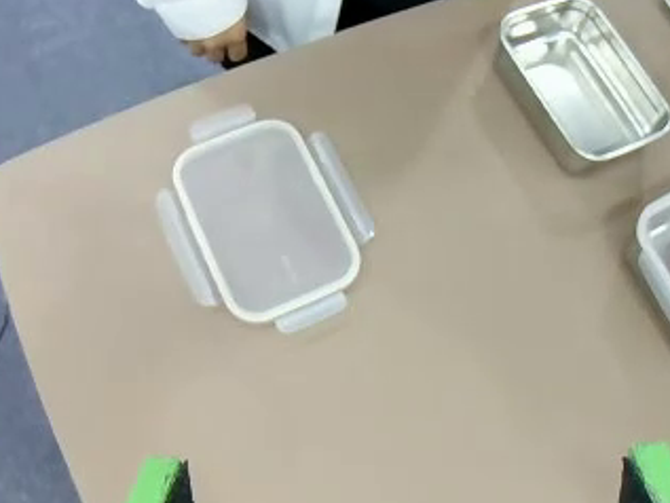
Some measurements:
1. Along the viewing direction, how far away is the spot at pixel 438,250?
70.7 cm.
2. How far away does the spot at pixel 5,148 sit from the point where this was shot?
168.0 cm.
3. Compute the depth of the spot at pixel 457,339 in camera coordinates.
67.8 cm.
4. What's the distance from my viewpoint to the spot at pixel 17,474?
141.8 cm.
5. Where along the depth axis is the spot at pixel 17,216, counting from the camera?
69.8 cm.
